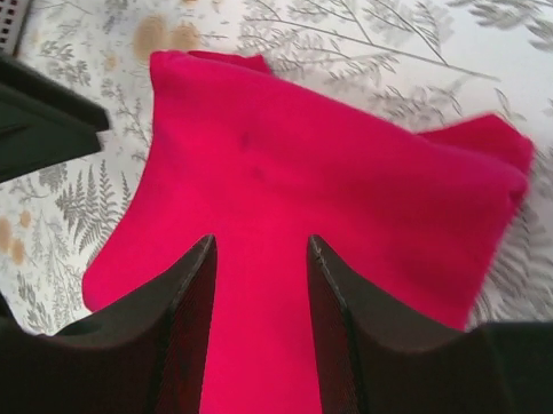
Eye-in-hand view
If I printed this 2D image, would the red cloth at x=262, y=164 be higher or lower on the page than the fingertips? higher
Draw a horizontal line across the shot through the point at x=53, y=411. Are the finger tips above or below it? above
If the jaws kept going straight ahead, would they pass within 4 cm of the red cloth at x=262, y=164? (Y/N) N
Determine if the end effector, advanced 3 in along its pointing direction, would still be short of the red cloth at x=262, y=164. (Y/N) Y
